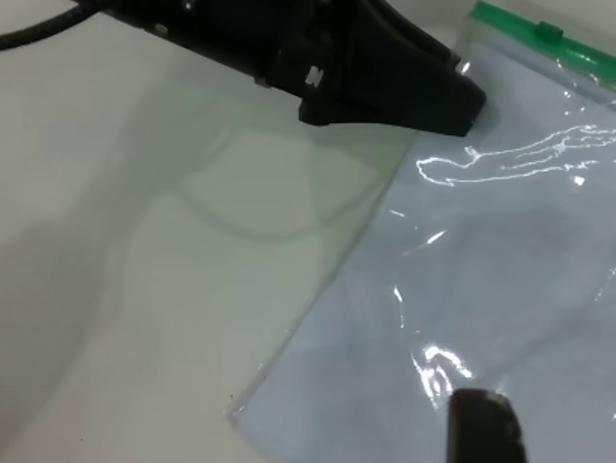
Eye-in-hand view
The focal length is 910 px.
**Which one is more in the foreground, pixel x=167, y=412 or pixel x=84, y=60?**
Pixel x=167, y=412

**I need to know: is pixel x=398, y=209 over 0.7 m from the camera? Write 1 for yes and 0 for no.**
0

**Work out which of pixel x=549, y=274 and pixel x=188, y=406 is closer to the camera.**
Pixel x=549, y=274

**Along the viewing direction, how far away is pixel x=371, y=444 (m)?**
0.39 m

